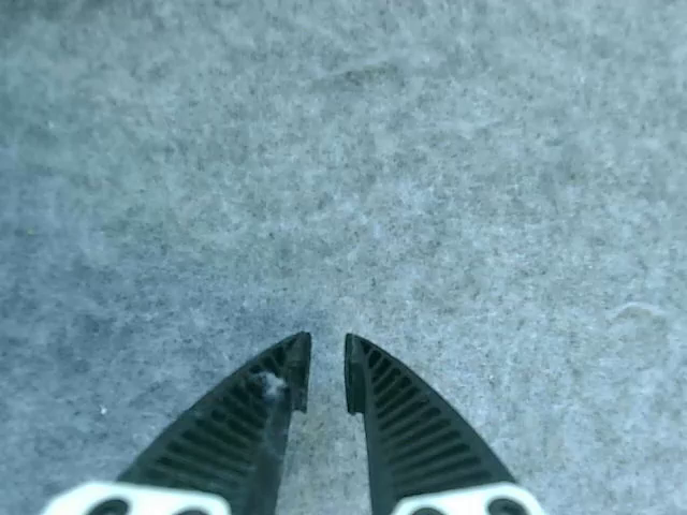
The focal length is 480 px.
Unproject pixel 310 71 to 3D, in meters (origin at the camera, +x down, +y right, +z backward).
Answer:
(-0.065, -0.016, -0.169)

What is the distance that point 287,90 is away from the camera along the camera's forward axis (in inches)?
6.52

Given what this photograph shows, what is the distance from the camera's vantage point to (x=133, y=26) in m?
0.159

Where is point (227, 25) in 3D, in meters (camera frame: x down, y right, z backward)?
(-0.079, -0.044, -0.164)

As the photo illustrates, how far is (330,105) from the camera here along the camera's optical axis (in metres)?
0.169

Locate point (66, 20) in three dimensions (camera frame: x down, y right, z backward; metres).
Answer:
(-0.076, -0.093, -0.155)

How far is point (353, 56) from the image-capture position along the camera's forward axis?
173 millimetres

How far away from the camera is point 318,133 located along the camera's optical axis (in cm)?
16.6

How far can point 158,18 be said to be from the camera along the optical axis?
16.0 centimetres

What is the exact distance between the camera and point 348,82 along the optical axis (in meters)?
0.171

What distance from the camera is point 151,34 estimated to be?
15.9 centimetres

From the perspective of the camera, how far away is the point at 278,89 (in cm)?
16.5
